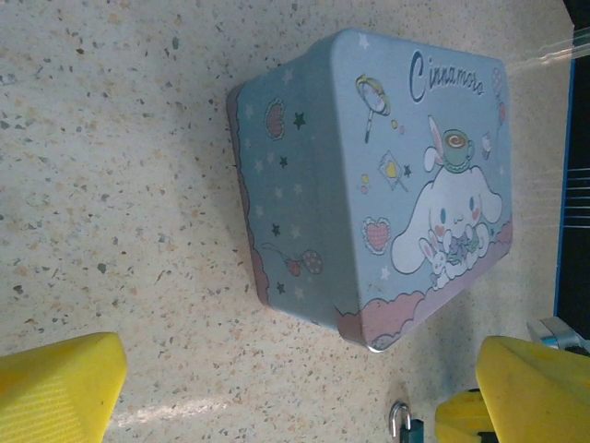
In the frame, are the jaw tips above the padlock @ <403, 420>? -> yes
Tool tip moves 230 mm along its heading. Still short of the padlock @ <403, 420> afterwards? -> no
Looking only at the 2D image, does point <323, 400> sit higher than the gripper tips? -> no
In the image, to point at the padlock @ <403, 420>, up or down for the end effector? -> down
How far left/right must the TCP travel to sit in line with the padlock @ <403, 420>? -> 88 mm to the right
